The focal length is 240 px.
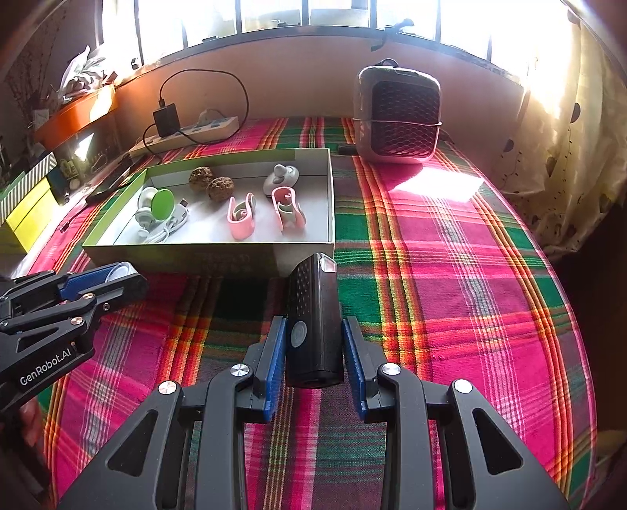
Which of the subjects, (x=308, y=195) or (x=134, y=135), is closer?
(x=308, y=195)

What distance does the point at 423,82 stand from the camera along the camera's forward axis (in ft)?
0.675

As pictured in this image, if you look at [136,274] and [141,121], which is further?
[141,121]

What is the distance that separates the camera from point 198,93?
0.410 m

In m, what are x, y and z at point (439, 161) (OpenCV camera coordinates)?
(0.199, -0.158, 0.315)

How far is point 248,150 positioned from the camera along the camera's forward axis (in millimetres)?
335

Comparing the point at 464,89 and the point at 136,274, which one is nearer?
the point at 136,274

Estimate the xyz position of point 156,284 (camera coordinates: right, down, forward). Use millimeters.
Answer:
(-129, 18, 169)

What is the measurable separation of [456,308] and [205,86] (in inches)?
23.93

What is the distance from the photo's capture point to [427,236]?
0.654 feet

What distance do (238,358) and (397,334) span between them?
3.88 inches

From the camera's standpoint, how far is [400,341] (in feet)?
0.451

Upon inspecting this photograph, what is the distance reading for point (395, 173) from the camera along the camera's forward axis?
274mm

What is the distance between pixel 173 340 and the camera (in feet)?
0.454

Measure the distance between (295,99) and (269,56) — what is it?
0.117m

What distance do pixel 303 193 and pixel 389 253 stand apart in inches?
4.30

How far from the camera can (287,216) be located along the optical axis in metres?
0.196
